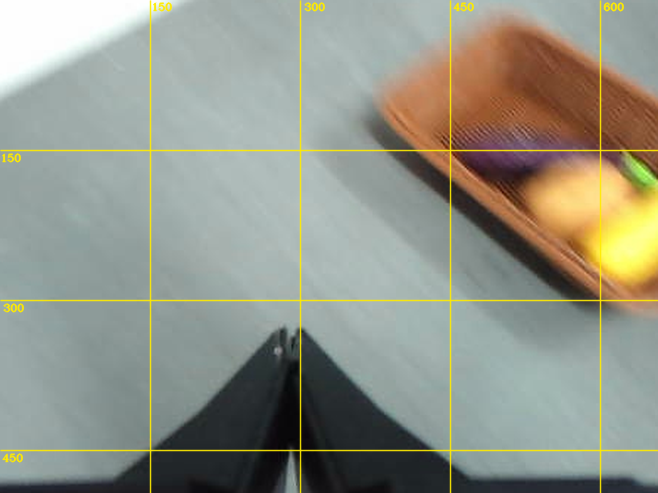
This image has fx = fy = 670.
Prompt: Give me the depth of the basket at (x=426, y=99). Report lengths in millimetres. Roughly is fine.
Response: About 651 mm

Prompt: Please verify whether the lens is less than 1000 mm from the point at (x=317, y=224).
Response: Yes

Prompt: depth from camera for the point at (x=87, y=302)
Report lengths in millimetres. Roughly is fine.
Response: About 600 mm

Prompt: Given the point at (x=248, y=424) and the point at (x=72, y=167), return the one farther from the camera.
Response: The point at (x=72, y=167)

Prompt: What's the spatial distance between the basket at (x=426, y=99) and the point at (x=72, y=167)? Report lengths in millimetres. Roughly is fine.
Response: About 372 mm

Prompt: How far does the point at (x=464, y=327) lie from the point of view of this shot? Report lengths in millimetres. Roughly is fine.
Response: About 569 mm

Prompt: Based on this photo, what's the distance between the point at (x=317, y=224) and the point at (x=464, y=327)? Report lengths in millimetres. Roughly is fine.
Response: About 166 mm

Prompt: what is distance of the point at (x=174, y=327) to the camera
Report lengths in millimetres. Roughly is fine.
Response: About 582 mm

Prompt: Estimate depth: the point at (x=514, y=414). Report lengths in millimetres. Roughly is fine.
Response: About 529 mm

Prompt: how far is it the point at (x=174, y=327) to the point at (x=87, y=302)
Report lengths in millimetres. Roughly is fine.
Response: About 88 mm

